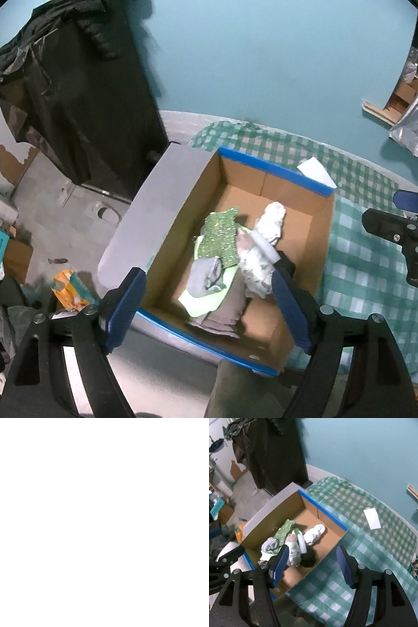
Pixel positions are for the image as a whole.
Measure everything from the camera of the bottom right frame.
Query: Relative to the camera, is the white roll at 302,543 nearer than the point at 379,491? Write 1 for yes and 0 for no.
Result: 1
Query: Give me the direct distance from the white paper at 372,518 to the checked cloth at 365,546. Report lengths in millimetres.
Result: About 482mm
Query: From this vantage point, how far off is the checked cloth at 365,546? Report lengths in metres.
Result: About 0.340m
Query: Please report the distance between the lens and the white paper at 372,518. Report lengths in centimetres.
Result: About 71.0cm
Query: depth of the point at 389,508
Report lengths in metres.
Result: About 0.692m
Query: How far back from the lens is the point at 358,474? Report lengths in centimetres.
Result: About 69.8cm
